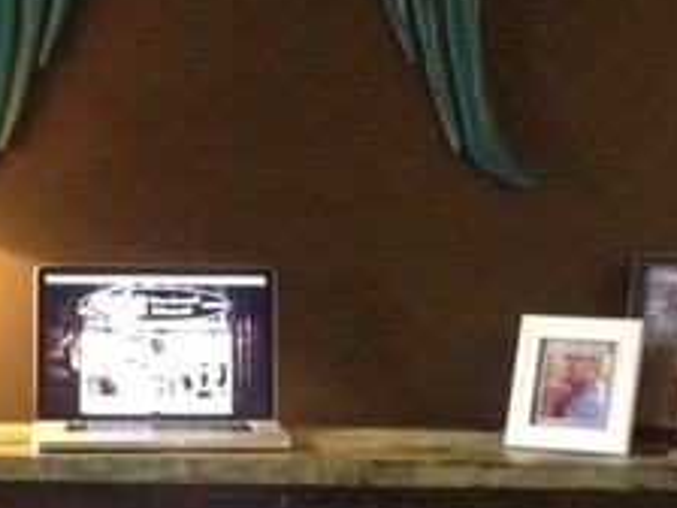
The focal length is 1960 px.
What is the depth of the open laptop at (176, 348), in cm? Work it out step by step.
Edges: (34, 358), (276, 358)
Actual size ≈ 34.1 cm
Apparent size = 276 - 34 = 242 px
Depth = focal length · actual size / apparent size = 1960 · 34.1 / 242 = 276.2 cm
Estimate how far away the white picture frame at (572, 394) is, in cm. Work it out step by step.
Edges: (570, 316), (570, 454)
Actual size ≈ 18.6 cm
Apparent size = 454 - 316 = 138 px
Depth = focal length · actual size / apparent size = 1960 · 18.6 / 138 = 264.2 cm
